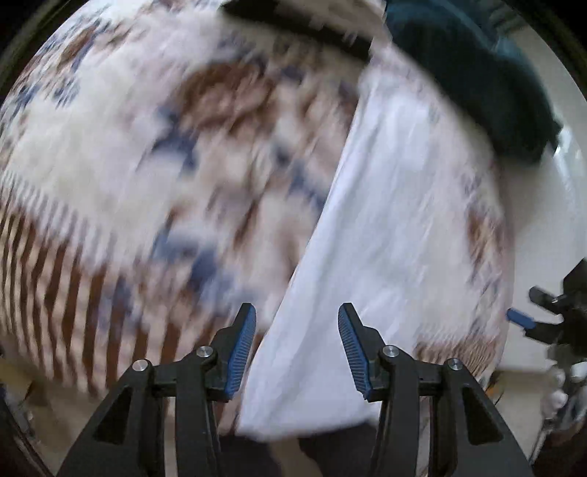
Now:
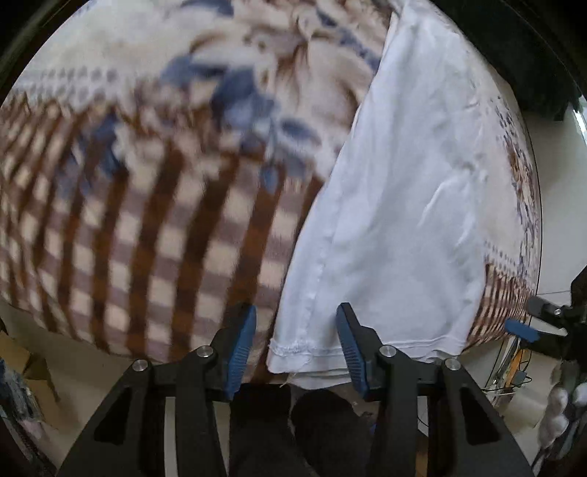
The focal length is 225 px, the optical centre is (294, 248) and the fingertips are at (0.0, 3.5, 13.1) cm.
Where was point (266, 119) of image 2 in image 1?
[229, 290]
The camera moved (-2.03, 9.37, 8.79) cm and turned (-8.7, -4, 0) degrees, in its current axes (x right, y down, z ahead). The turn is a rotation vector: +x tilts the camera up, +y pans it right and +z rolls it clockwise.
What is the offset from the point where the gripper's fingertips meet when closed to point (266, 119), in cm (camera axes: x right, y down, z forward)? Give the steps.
Match in image 1: (229, 290)
Lens distortion: too large to triangulate
Depth by eye ≈ 12.1 cm
Right of the camera ≈ -1.7 cm
Down from the camera ≈ -7.9 cm
From the fingertips = (right, down, depth) - fingertips = (-1.7, -7.9, 12.1) - (0.0, 3.5, 13.1) = (-1.7, -11.4, -1.0) cm
Would the fingertips close on that exact spot? no
